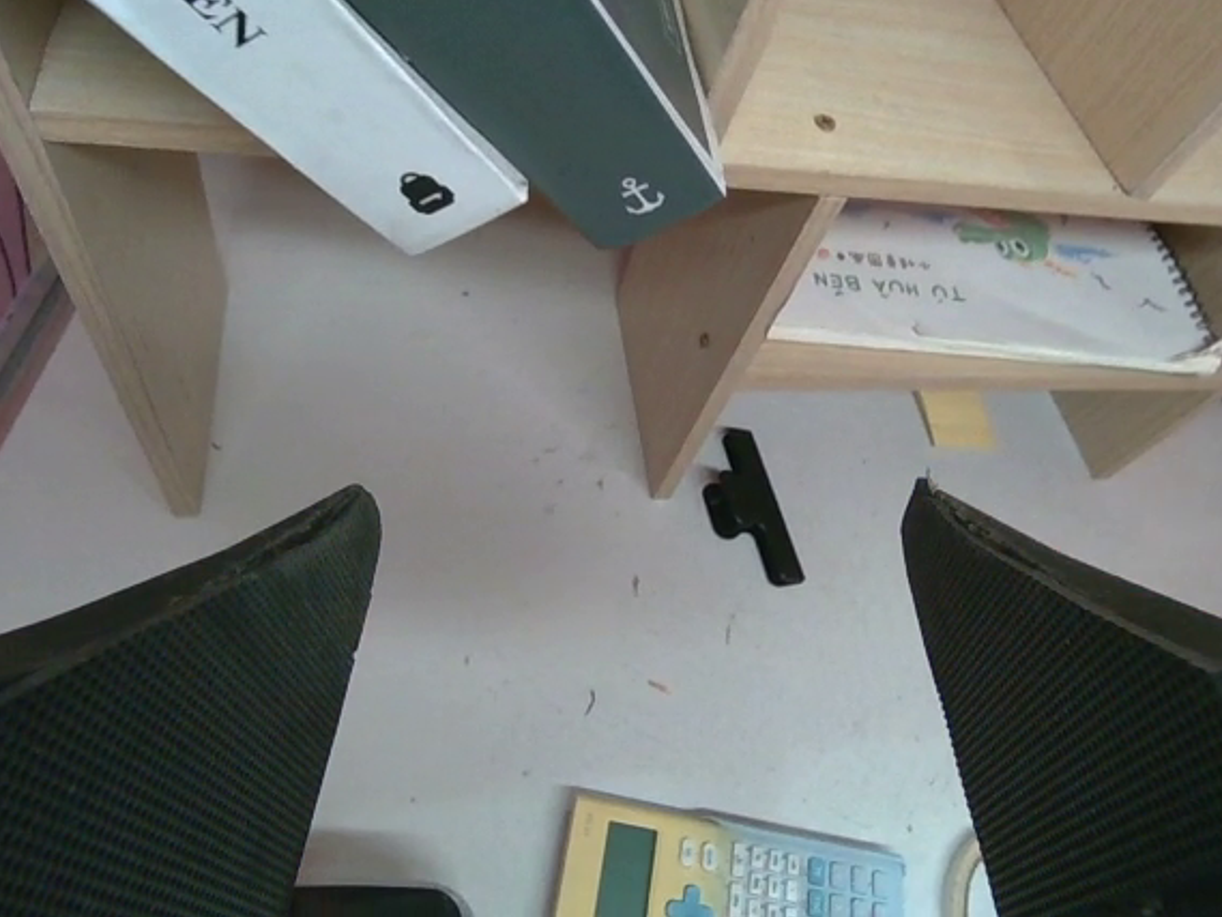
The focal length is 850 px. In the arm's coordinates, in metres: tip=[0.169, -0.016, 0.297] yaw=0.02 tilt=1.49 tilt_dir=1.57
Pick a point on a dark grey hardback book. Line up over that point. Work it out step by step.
Dark grey hardback book: pixel (527, 1)
Going straight down, the gripper lands at: (486, 801)
Error right in the image ≈ -0.031 m (as if seen from straight overhead; perspective puts the point's pixel right of the landing spot)
Error up in the image ≈ 0.093 m
Image right, in the arm's axes = (cos(yaw), sin(yaw)) = (cos(0.02), sin(0.02)) = (1.000, 0.020)
Image up, in the arm's axes = (-sin(yaw), cos(yaw)) = (-0.020, 1.000)
Move = error right × image right + error up × image up = -0.031 × (1.000, 0.020) + 0.093 × (-0.020, 1.000) = (-0.033, 0.092) m
Goal = tip + move = (0.169, -0.016) + (-0.033, 0.092) = (0.136, 0.076) m
Length of the move = √((-0.033)² + 0.092²) = 0.098 m
Lined up already (within 0.02 m)? 0.098 ≥ 0.02, so no
